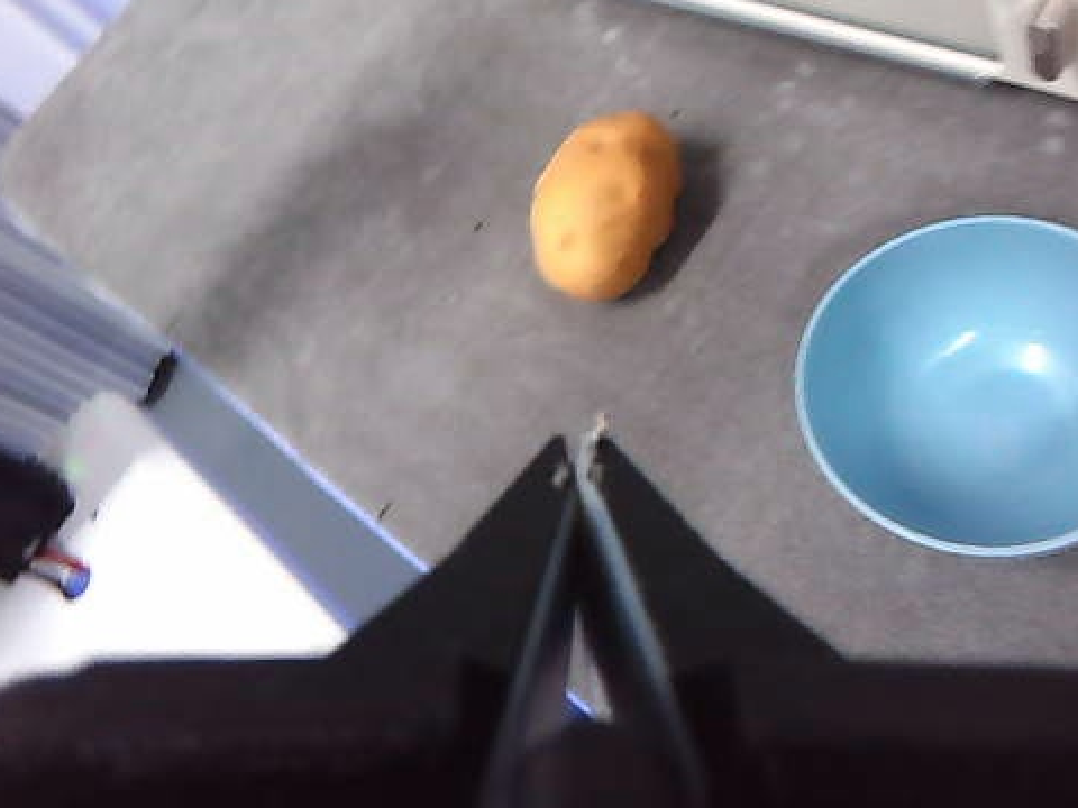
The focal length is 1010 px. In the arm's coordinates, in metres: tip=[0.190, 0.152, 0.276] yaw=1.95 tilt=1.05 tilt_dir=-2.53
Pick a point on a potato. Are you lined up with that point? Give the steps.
Potato: at (603, 196)
Spot straight below the gripper: (883, 797)
Offset right in the picture ≈ -0.072 m
Offset up in the picture ≈ 0.233 m
Picture right, in the arm's axes = (cos(yaw), sin(yaw)) = (cos(1.95), sin(1.95)) = (-0.370, 0.929)
Picture up, in the arm's axes = (-sin(yaw), cos(yaw)) = (-0.929, -0.370)
Move = offset right * picture right + offset up * picture up = -0.072 * (-0.370, 0.929) + 0.233 * (-0.929, -0.370) = (-0.190, -0.153) m
New position = tip + move = (0.190, 0.152) + (-0.190, -0.153) = (0.000, -0.001) m
Distance to move = sqrt((-0.190)^2 + (-0.153)^2) = 0.244 m
Lined up (within 0.02 m)? 0.244 >= 0.02, so no
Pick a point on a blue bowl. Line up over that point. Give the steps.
Blue bowl: at (993, 369)
Spot straight below the gripper: (883, 797)
Offset right in the picture ≈ 0.068 m
Offset up in the picture ≈ 0.141 m
Picture right, in the arm's axes = (cos(yaw), sin(yaw)) = (cos(1.95), sin(1.95)) = (-0.370, 0.929)
Picture up, in the arm's axes = (-sin(yaw), cos(yaw)) = (-0.929, -0.370)
Move = offset right * picture right + offset up * picture up = 0.068 * (-0.370, 0.929) + 0.141 * (-0.929, -0.370) = (-0.156, 0.011) m
New position = tip + move = (0.190, 0.152) + (-0.156, 0.011) = (0.034, 0.163) m
Distance to move = sqrt((-0.156)^2 + 0.011^2) = 0.156 m
Lined up before the move (within 0.02 m)? 0.156 >= 0.02, so no
